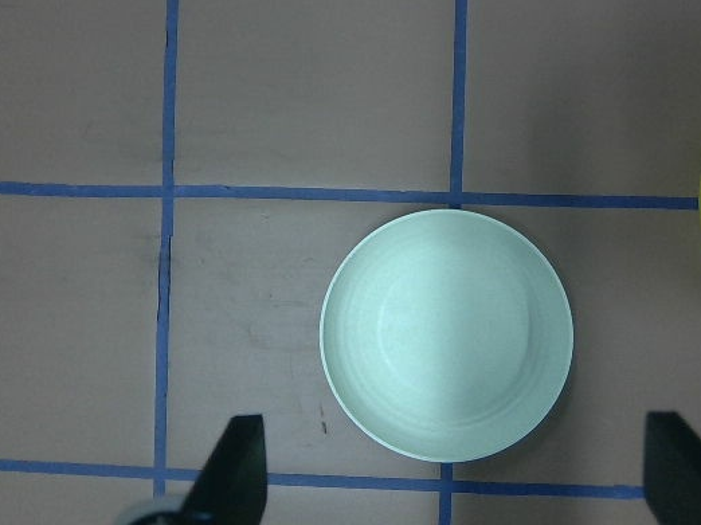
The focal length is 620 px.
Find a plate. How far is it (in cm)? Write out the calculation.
Location: (447, 317)
Edge pixels: (320, 335), (572, 335)
Size in pixels = 572 − 320 = 252 px
Physical size ≈ 20.0 cm
Distance from the camera = focal length × physical size ÷ size in pixels = 620 × 20.0 ÷ 252 = 49.2 cm
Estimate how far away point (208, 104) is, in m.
0.53
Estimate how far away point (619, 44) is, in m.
0.51
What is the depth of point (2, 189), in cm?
53.2
